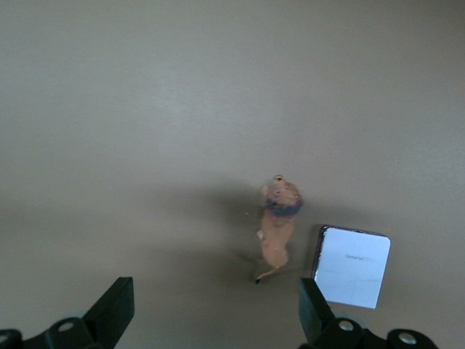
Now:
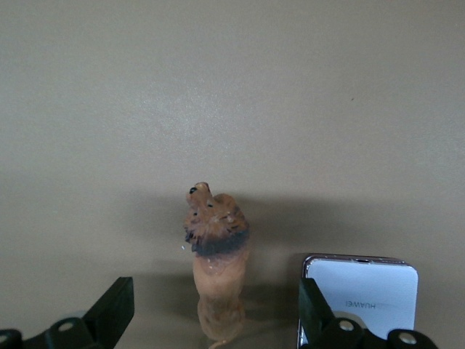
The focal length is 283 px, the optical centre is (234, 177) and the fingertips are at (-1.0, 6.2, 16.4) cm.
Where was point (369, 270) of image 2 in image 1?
[362, 237]
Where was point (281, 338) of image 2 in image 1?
[301, 276]
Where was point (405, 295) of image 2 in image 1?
[381, 254]
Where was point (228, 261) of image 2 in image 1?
[290, 219]
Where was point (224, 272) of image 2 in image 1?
[285, 226]
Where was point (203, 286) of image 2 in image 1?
[270, 234]
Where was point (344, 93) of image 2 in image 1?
[359, 126]
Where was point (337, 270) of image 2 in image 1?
[342, 236]
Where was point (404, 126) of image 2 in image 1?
[394, 151]
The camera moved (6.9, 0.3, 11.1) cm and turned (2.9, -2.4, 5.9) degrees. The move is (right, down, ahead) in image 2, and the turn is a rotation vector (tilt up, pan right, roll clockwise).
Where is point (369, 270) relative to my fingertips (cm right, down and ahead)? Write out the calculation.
Same point in image 1: (362, 237)
Lens distortion: small
Without the rotation = (362, 237) rotated by (-2.9, 2.4, -5.9) degrees = (385, 239)
Disparity in y = 239 - 270 = -31 px
Pixels from centre = 239 - 177 = 62 px
Depth = (focal length × move down - pixels from centre × move ahead) / disparity = (283 × 0.3 - 62 × 11.1) / (-31) = (84.9 - 688.2) / (-31) = -603.3 / (-31) = 19.5 cm
Right of the camera = (x - centre x) × depth / focal length = (369 - 234) × 19.5 / 283 = 9.3 cm
Down from the camera = (y - centre y) × depth / focal length = (270 - 177) × 19.5 / 283 = 6.4 cm
Offset = (right, down, depth) - fingertips = (9.3, 6.4, 19.5) - (-1.0, 6.2, 16.4) = (10.3, 0.2, 3.1) cm
Would closing now pinch that exact spot? no
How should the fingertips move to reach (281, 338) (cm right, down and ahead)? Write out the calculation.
Same point in image 1: (301, 276)
Lens distortion: small
Without the rotation = (301, 276) rotated by (-2.9, 2.4, -5.9) degrees = (326, 285)
Disparity in y = 285 - 338 = -53 px
Pixels from centre = 285 - 177 = 108 px
Depth = (focal length × move down - pixels from centre × move ahead) / disparity = (283 × 0.3 - 108 × 11.1) / (-53) = (84.9 - 1198.8) / (-53) = -1113.9 / (-53) = 21.0 cm
Right of the camera = (x - centre x) × depth / focal length = (281 - 234) × 21.0 / 283 = 3.5 cm
Down from the camera = (y - centre y) × depth / focal length = (338 - 177) × 21.0 / 283 = 11.9 cm
Offset = (right, down, depth) - fingertips = (3.5, 11.9, 21.0) - (-1.0, 6.2, 16.4) = (4.5, 5.7, 4.6) cm
Would closing now pinch that exact spot? no
